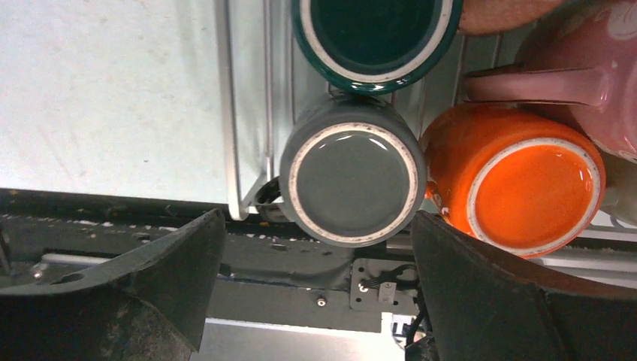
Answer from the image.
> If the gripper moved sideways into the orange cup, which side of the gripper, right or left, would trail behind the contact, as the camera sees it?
left
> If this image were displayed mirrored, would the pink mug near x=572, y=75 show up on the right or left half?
left
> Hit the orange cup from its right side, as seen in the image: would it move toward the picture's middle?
yes
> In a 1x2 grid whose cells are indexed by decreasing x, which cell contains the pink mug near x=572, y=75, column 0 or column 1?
column 0
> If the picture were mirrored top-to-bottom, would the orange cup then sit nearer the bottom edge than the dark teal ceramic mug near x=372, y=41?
no
